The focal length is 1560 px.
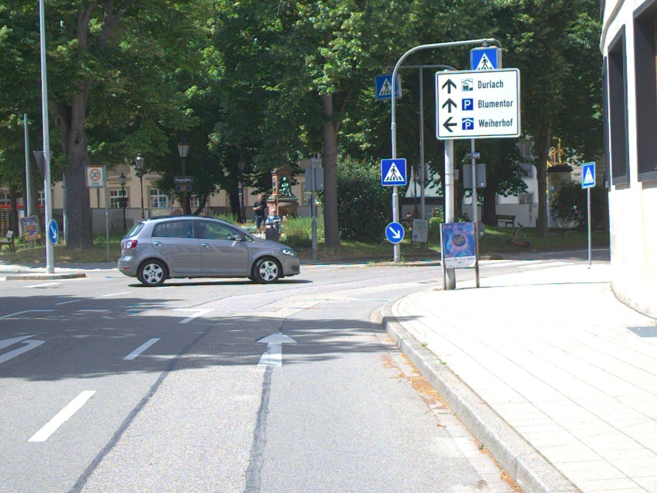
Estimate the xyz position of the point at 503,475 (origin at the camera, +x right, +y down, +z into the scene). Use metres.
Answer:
(1.00, 1.30, 8.96)

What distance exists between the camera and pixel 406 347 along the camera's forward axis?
17.9 meters

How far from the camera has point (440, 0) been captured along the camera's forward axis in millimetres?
49173

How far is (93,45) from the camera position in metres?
48.4

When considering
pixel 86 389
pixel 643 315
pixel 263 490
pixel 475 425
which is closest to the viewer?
pixel 263 490

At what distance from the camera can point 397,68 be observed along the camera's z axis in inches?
1996

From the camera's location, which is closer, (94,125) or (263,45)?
(94,125)

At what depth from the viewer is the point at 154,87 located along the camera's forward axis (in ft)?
172

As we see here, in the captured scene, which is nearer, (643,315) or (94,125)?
(643,315)

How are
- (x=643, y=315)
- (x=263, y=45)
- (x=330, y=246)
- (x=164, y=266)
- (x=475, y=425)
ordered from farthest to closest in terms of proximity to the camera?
(x=263, y=45) → (x=330, y=246) → (x=164, y=266) → (x=643, y=315) → (x=475, y=425)

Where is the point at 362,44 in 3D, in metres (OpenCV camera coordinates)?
(1.06, -6.33, 49.26)

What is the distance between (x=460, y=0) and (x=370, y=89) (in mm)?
4408

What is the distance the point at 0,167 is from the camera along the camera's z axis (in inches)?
2955

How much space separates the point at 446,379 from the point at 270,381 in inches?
67.4

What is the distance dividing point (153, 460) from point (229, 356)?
23.2 feet

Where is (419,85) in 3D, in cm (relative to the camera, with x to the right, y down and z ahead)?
(353, -622, 6061)

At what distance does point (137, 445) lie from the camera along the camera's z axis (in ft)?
33.0

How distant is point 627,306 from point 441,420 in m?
11.2

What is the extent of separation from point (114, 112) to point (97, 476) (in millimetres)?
46612

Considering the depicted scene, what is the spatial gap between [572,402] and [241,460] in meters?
2.80

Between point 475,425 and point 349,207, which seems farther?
point 349,207

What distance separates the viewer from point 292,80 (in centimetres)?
5360

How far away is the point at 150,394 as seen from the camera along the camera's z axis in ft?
42.2
